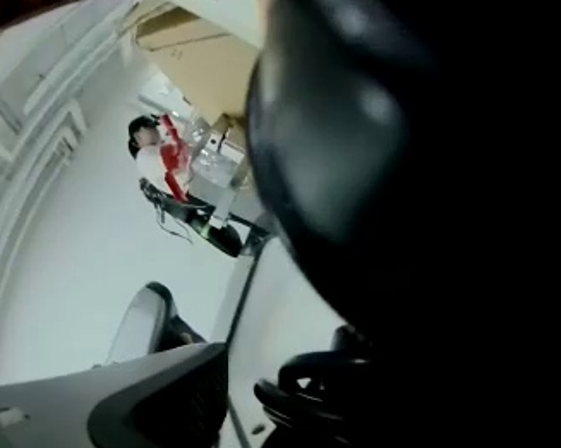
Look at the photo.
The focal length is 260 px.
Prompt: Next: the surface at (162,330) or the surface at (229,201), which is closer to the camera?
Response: the surface at (162,330)

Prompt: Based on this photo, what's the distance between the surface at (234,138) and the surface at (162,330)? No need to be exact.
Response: 28 centimetres

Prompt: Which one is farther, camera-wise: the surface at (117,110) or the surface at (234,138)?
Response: the surface at (117,110)

